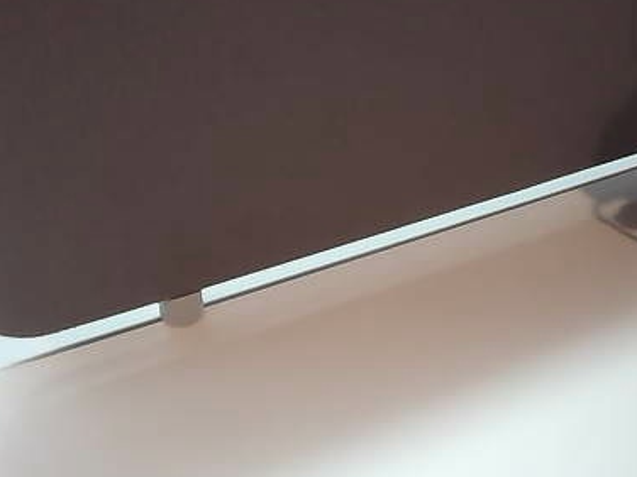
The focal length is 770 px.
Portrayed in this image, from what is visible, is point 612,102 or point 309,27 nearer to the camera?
point 309,27

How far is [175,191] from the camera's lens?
1.208 ft

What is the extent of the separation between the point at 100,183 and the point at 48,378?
11.0 centimetres

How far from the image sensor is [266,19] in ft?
1.12

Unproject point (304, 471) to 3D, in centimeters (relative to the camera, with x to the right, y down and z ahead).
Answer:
(-0.7, 10.5, 34.2)

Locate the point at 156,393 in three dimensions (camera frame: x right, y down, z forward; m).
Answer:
(-0.080, 0.077, 0.381)

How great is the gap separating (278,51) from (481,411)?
19.6cm

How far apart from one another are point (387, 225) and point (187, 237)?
0.12 metres

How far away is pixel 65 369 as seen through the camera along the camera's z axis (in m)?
0.39

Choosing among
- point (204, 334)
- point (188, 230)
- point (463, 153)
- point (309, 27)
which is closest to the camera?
point (309, 27)

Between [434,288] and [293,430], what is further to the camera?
[434,288]

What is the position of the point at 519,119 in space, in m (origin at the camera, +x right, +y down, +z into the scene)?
(0.119, -0.070, 0.456)

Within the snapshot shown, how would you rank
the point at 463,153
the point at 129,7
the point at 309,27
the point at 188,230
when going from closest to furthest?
the point at 129,7
the point at 309,27
the point at 188,230
the point at 463,153

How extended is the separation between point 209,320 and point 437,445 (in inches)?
5.78

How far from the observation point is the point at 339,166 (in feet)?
1.34

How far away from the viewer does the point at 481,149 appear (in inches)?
17.94

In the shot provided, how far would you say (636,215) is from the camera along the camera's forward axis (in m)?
0.52

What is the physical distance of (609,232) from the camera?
0.50 m

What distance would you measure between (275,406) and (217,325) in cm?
6.9

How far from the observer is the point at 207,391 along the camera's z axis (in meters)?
0.38

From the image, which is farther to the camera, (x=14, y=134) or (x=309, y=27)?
(x=309, y=27)

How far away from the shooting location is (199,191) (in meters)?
0.38

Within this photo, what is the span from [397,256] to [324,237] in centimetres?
6.4
